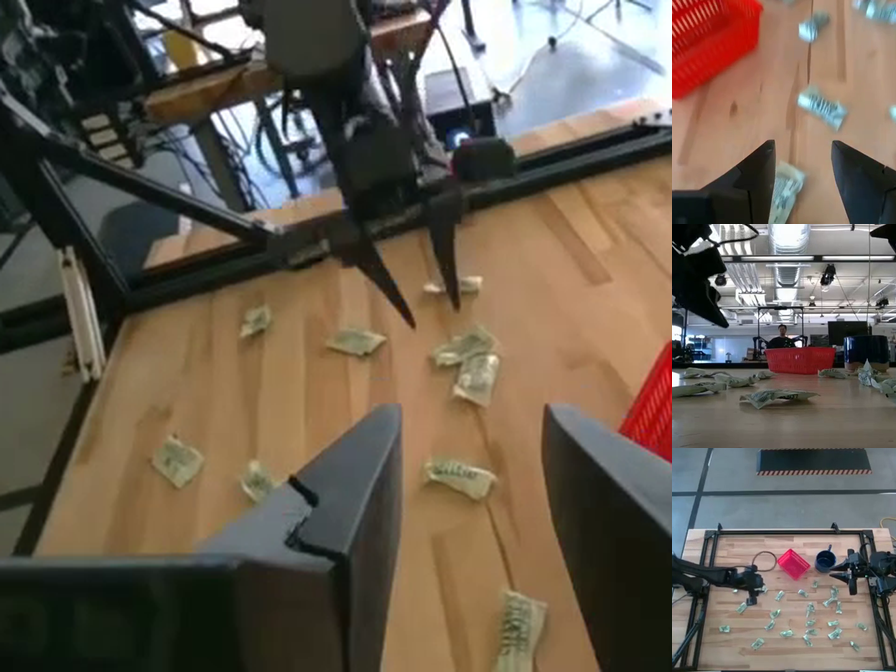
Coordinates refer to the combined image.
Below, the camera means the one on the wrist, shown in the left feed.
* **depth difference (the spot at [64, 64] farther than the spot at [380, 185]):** 1.416 m
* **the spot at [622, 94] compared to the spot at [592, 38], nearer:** the spot at [622, 94]
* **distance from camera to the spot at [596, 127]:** 0.773 m
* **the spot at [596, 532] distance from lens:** 0.080 m
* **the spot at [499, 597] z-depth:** 0.362 m
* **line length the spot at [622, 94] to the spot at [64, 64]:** 2.401 m
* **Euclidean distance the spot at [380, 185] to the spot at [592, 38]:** 3.906 m
